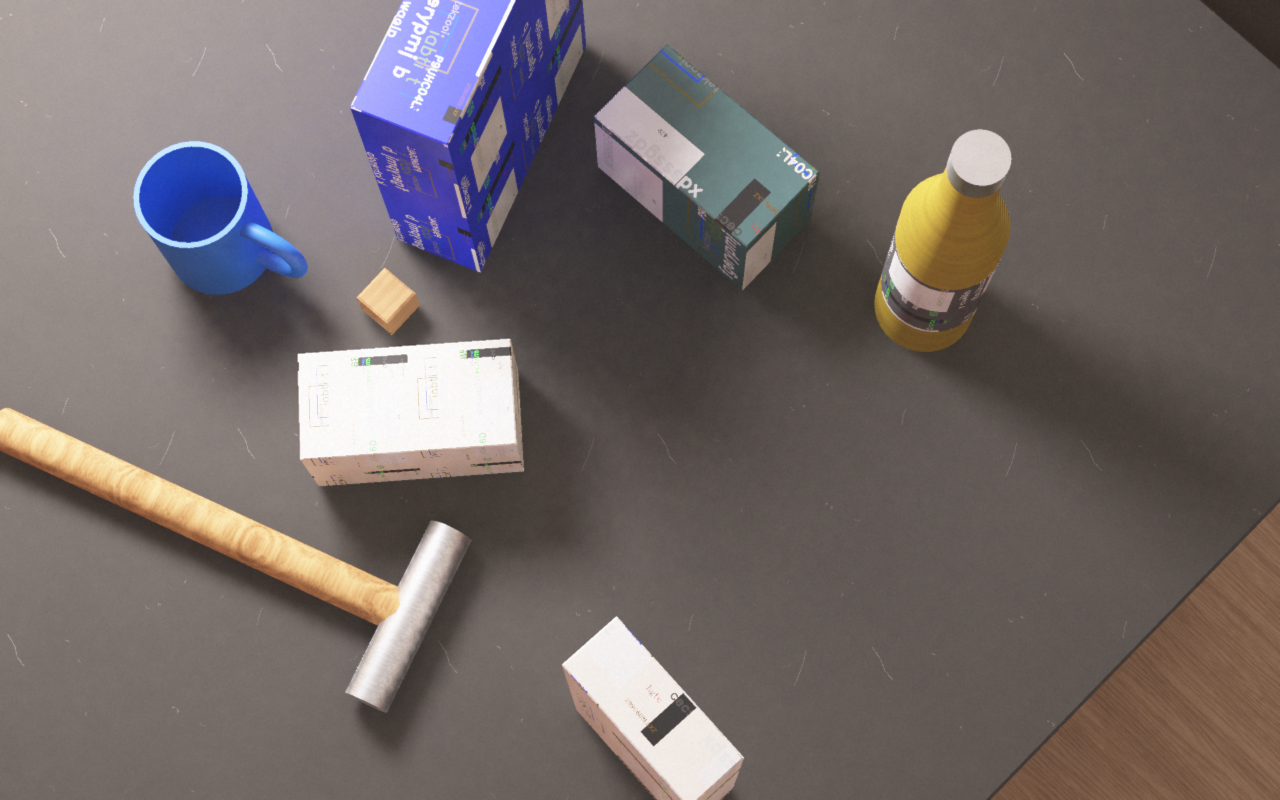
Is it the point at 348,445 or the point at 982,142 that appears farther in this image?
the point at 348,445

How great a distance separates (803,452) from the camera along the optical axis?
3.965 feet

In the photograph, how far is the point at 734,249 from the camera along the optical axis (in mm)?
1183

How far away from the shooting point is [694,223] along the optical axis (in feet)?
3.942

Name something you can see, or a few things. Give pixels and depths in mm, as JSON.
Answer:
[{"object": "box", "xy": [463, 113], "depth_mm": 1057}]

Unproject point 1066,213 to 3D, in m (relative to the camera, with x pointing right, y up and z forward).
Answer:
(0.262, 0.115, 1.248)

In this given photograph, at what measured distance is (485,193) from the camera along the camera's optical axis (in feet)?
3.849

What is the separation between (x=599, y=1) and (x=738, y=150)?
0.177 meters

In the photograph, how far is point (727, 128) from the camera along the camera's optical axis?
3.878 feet

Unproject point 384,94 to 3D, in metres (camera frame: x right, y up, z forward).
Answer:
(-0.133, 0.159, 1.059)

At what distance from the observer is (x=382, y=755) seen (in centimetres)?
116.2

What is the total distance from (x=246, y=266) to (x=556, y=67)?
0.222 metres

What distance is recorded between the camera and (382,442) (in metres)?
1.146

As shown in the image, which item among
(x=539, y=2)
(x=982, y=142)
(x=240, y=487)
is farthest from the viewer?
(x=240, y=487)

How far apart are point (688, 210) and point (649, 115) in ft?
0.196

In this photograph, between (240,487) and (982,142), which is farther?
(240,487)

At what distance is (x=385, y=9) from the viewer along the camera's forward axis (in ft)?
4.236

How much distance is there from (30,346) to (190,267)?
0.397ft
